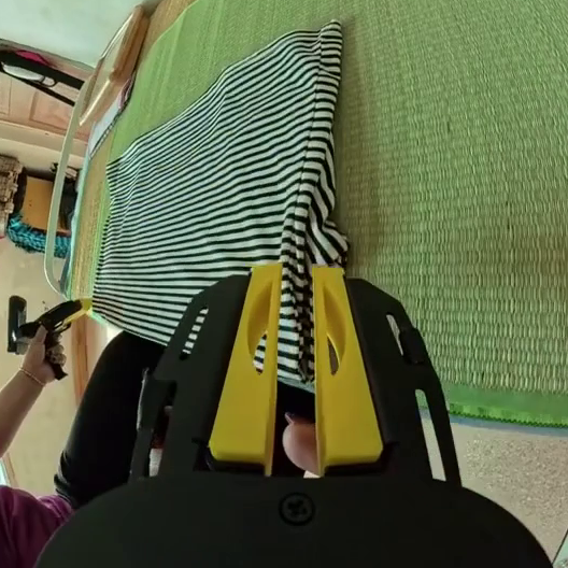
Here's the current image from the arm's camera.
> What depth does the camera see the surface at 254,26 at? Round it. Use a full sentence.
The z-distance from the camera to the surface at 254,26 is 38 centimetres.
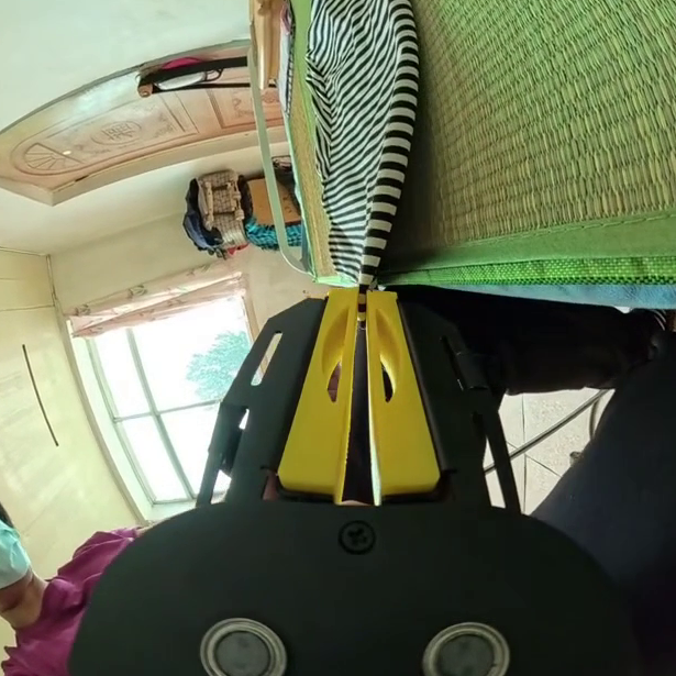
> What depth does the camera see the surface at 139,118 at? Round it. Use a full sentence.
The z-distance from the camera to the surface at 139,118 is 130 centimetres.
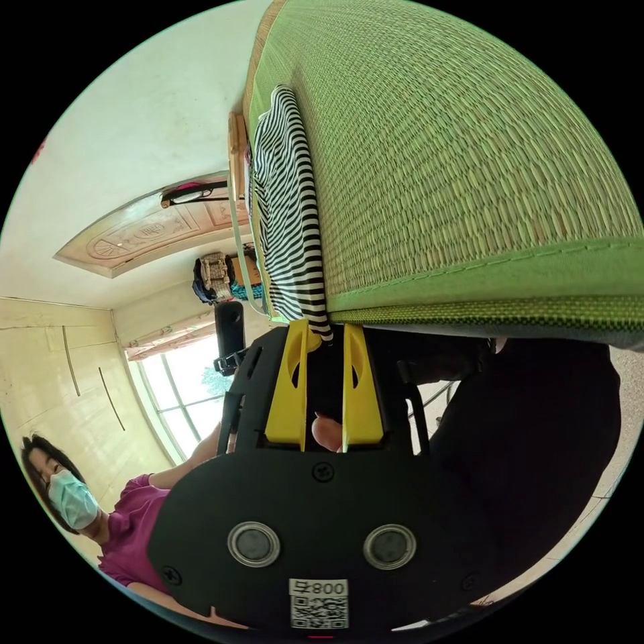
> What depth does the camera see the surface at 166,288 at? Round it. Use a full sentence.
The z-distance from the camera to the surface at 166,288 is 257 centimetres.
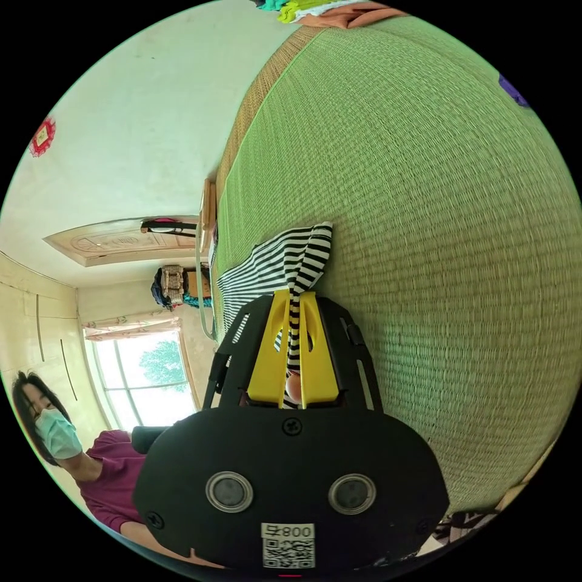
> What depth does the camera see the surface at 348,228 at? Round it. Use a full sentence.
The z-distance from the camera to the surface at 348,228 is 15 centimetres.
